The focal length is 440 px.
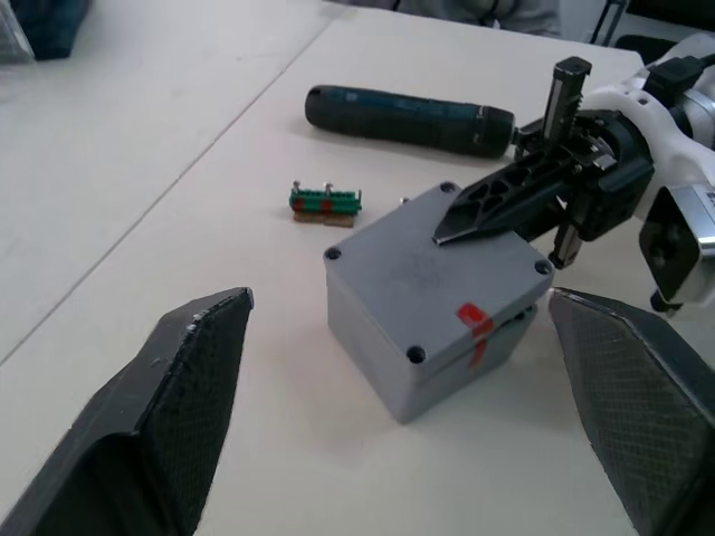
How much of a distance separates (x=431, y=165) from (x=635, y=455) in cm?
30.2

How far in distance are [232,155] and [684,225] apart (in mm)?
297

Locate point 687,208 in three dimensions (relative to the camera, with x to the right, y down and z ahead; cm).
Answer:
(12.2, -2.2, 16.1)

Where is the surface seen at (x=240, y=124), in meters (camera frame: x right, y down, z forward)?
(-0.103, -0.124, 0.381)

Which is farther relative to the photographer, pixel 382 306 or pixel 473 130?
pixel 473 130

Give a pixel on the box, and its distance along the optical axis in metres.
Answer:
(430, 318), 0.175 metres

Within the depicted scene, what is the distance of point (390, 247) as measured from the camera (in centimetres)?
19.8

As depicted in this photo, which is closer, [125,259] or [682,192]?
[682,192]

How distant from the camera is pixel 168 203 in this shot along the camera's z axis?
306mm

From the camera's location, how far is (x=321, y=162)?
1.138ft

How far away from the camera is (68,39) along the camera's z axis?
43.6 centimetres

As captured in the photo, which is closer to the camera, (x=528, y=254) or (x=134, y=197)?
(x=528, y=254)

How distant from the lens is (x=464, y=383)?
0.219 meters

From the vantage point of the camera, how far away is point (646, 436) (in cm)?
6.7

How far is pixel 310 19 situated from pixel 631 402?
597 millimetres

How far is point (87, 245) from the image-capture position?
27.8 centimetres

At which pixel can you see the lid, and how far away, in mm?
(430, 269), 188 mm

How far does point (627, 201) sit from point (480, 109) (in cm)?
17.1

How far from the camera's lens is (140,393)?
6.1cm
